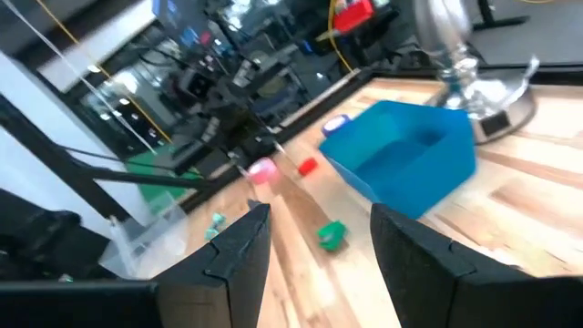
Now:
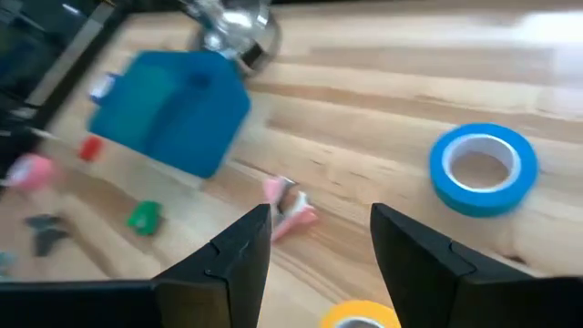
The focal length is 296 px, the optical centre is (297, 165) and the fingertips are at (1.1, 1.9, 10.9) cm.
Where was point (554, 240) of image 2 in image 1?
out of view
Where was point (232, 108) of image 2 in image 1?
[456, 167]
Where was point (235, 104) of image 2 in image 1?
[461, 163]
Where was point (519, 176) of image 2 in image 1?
out of view
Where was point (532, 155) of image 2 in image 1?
out of view
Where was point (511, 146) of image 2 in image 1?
out of view
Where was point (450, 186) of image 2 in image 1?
out of view
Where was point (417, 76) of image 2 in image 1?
out of view
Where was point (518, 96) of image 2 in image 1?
out of view
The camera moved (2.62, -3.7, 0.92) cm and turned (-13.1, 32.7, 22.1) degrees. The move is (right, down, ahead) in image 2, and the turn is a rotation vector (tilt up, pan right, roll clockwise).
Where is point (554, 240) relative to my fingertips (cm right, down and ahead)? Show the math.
In image 1: out of view, so can't triangulate
Depth ≈ 17.9 cm
Right of the camera ≈ 15.7 cm
Down from the camera ≈ 4.6 cm
From the fingertips = (right, down, depth) - fingertips = (15.7, 4.6, 17.9) - (1.1, 1.9, 10.9) = (14.6, 2.7, 7.0) cm
Between the fingers? no
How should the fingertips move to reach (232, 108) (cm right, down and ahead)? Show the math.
In image 1: (456, 167)
Lens distortion: small
With the camera's turn undone = (456, 167) rotated by (13.1, -32.7, -22.1) degrees = (257, 77)
Shift in y = 77 - 108 = -31 px
Pixels from centre = 77 - 165 = -88 px
Depth = (focal length × move down - pixels from centre × move ahead) / shift = (296 × (-3.7) - (-88) × 0.92) / (-31) = (-1095.2 - (-80.96)) / (-31) = -1014.24 / (-31) = 32.7 cm
Right of the camera = (x - centre x) × depth / focal length = (232 - 297) × 32.7 / 296 = -7.2 cm
Down from the camera = (y - centre y) × depth / focal length = (108 - 165) × 32.7 / 296 = -6.3 cm
From the fingertips = (right, down, depth) - fingertips = (-7.2, -6.3, 32.7) - (1.1, 1.9, 10.9) = (-8.3, -8.2, 21.8) cm
Between the fingers? no
